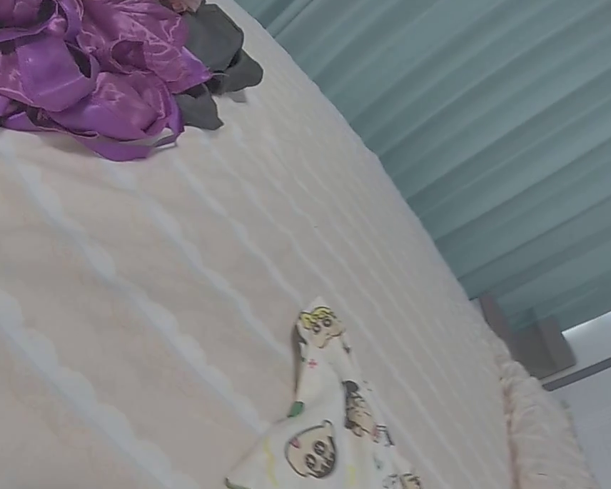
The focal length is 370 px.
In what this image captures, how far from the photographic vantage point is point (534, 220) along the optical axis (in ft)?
4.645

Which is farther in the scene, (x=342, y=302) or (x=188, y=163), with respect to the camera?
(x=342, y=302)

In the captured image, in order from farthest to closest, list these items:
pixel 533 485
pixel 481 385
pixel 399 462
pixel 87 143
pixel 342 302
pixel 481 385 → pixel 533 485 → pixel 342 302 → pixel 399 462 → pixel 87 143

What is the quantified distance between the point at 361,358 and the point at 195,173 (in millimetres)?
266

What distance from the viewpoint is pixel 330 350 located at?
33.9 centimetres

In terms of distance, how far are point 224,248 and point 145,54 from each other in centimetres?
18.8

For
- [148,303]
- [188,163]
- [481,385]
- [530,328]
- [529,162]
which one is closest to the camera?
[148,303]

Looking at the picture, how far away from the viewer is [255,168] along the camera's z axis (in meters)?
0.475

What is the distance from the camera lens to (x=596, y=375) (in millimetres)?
1153

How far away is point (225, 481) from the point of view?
7.39 inches

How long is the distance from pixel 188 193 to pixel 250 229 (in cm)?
7.3

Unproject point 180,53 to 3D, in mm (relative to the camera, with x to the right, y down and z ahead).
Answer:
(-122, -206, 373)

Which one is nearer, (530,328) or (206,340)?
(206,340)

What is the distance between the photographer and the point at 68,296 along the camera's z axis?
0.189 meters

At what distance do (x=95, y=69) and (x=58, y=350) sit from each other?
223mm

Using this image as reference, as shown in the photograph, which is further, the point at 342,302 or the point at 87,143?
the point at 342,302

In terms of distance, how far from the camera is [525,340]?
1529mm

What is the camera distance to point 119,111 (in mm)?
283

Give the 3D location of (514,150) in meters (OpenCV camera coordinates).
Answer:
(0.775, -0.388, 1.346)

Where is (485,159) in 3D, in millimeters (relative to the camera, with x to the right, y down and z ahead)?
(671, -347, 1386)

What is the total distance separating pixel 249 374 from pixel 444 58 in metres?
1.408

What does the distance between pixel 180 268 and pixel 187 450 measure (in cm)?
13.7

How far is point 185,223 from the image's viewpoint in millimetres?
310
